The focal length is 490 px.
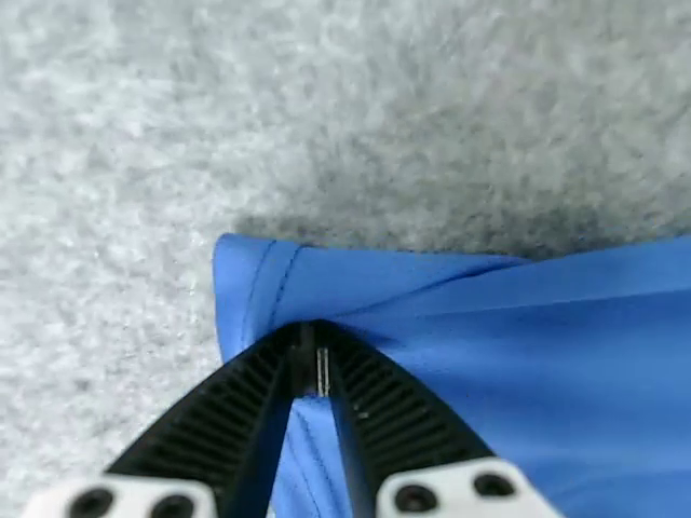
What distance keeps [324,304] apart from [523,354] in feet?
0.171

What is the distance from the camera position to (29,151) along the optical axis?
0.337 ft

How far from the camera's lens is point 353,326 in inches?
4.70

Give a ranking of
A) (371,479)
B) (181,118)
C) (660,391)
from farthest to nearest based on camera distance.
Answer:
1. (660,391)
2. (181,118)
3. (371,479)

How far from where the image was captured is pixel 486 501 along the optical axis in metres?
0.072

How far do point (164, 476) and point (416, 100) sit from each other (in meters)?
0.081

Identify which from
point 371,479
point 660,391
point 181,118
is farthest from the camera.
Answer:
point 660,391

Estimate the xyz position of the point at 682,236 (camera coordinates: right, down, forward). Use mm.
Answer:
(78, -4, 109)

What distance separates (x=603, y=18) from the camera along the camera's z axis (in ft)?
0.297

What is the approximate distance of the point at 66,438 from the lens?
0.139 metres

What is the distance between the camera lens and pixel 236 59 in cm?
9.4

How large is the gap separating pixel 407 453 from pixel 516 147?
6.3 centimetres

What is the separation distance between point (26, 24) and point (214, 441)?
85 mm

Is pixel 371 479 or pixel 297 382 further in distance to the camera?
pixel 297 382

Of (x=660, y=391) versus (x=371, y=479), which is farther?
(x=660, y=391)

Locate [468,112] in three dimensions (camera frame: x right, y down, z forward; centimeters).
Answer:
(2.7, -2.8, 9.8)

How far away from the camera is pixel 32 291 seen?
118 mm

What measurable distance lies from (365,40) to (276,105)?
21 mm

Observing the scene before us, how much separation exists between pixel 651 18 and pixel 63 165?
0.391 ft

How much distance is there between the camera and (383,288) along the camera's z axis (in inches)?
4.44

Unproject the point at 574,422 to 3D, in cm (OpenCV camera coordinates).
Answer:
(6.3, 4.4, 12.9)

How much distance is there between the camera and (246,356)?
0.111m
